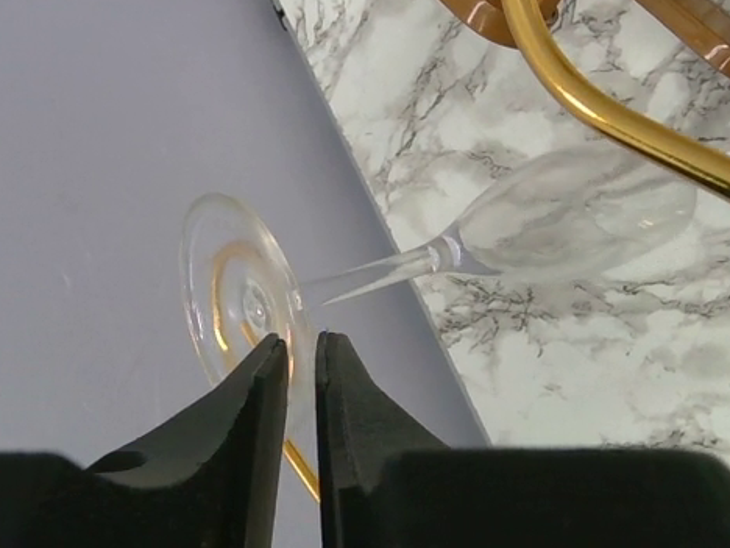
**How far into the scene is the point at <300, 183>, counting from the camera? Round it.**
55 cm.

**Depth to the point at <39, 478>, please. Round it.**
3 cm.

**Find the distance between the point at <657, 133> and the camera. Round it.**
8 cm.

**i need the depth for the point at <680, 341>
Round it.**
37 cm.

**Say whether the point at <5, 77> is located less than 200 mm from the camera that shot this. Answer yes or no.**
No.

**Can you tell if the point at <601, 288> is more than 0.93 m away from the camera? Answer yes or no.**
No.

